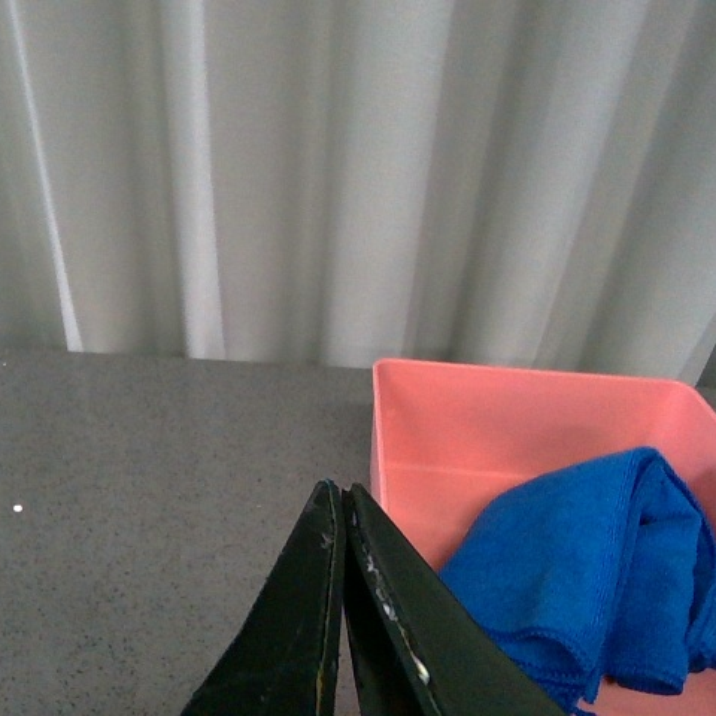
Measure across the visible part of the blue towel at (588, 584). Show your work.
Physical size ≈ 13.7 cm
Edges: (551, 473), (621, 683)
Apparent size = √((621 − 551)² + (683 − 473)²) = 221 px
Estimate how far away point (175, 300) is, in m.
0.687
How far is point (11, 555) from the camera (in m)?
0.436
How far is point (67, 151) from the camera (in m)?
0.565
